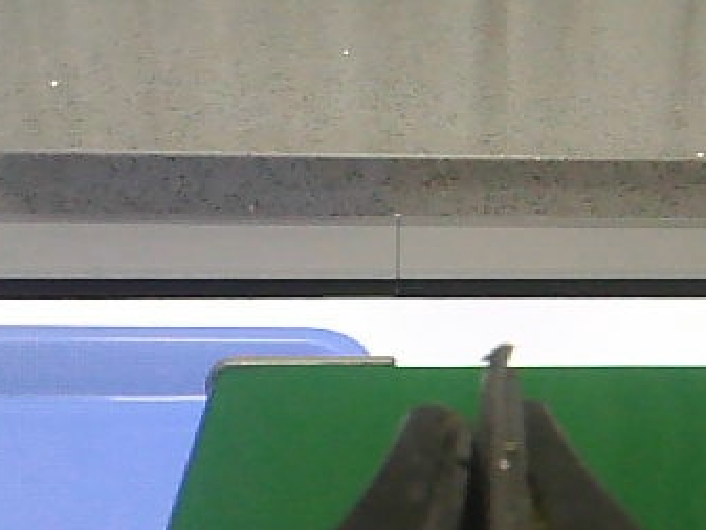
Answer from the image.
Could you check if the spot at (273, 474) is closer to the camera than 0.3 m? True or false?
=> False.
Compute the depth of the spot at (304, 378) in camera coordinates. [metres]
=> Approx. 0.441 m.
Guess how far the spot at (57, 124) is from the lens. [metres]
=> Approx. 0.630 m.
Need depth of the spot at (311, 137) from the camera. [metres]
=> Approx. 0.608 m.
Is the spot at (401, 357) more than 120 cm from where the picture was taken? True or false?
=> False.
